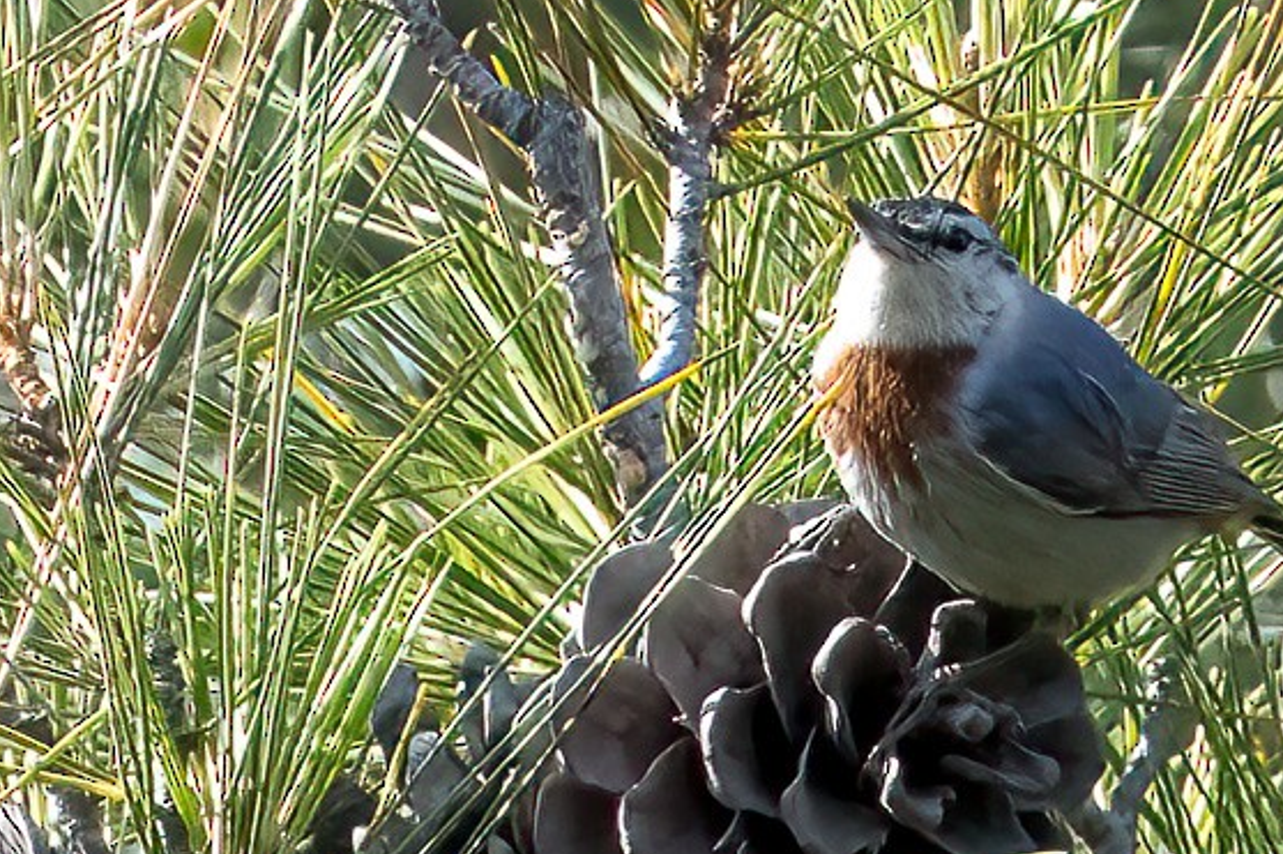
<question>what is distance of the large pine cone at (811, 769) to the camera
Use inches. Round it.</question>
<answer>about 32 in</answer>
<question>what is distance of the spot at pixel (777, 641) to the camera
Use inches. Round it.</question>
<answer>about 33 in</answer>
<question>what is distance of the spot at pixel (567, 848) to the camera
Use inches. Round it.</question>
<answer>about 32 in</answer>
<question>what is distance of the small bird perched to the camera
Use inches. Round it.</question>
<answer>about 38 in</answer>
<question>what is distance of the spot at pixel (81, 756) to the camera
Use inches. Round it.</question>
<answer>about 32 in</answer>
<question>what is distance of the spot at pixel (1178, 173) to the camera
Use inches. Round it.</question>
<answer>about 38 in</answer>
